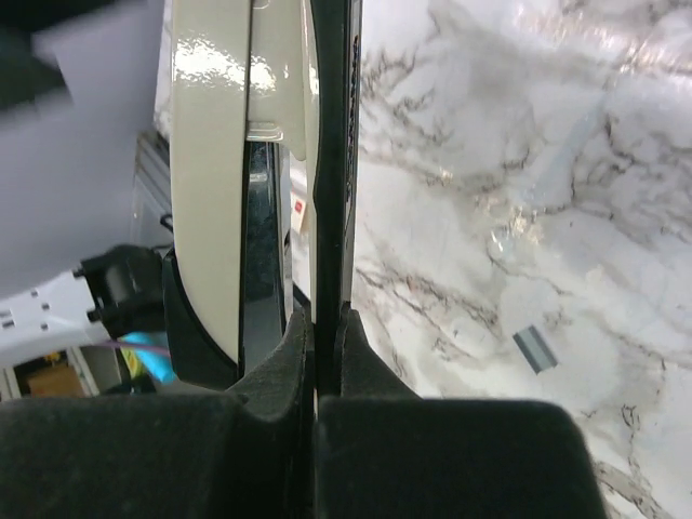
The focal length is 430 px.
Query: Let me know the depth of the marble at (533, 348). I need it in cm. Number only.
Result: 25.9
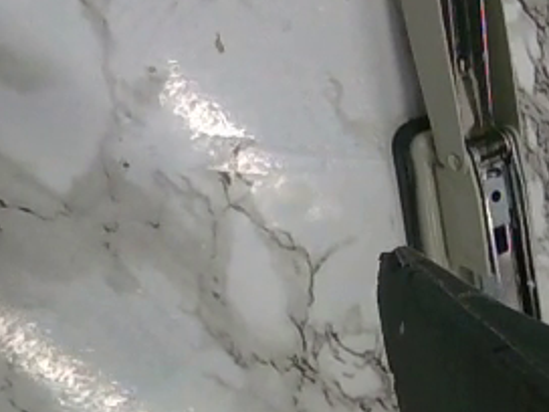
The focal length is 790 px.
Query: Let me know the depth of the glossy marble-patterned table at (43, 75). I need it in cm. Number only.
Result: 21.7
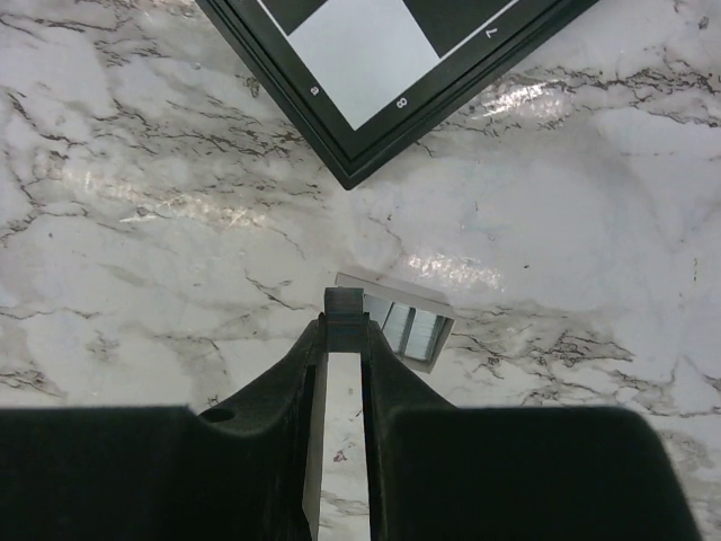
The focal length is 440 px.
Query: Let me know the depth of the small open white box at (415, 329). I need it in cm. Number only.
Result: 20.4
